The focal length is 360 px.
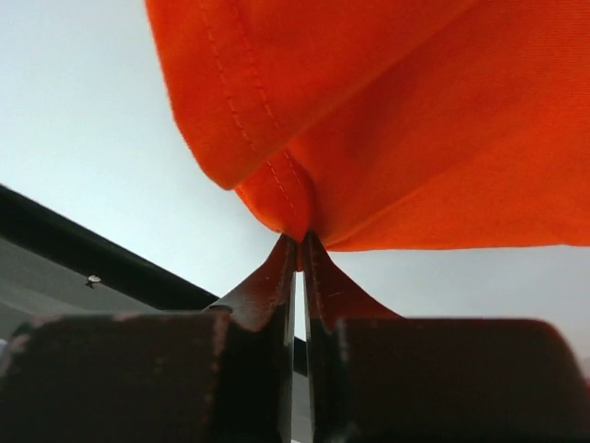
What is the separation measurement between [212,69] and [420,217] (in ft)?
0.31

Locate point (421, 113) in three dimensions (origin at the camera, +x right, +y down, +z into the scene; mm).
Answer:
(40, -39, 114)

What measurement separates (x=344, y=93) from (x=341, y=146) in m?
0.03

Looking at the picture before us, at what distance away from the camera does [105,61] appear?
4.62 inches

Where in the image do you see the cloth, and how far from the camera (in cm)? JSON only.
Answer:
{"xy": [387, 121], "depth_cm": 11.7}

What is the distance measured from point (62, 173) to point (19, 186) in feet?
0.08

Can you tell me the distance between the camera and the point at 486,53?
0.324 ft

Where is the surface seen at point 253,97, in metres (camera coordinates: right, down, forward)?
(-0.011, -0.033, 0.087)

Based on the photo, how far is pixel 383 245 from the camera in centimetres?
15.6

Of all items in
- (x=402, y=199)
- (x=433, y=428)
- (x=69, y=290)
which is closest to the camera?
(x=433, y=428)

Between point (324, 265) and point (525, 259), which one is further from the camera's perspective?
point (525, 259)

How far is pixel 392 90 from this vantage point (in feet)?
0.36

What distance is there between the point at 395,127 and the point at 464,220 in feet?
0.17

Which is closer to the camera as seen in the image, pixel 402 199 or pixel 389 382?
pixel 389 382

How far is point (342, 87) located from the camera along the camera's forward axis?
3.60 inches

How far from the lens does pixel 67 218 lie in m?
0.17

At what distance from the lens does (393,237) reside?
15.1 centimetres

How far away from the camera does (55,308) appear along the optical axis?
20.9 cm
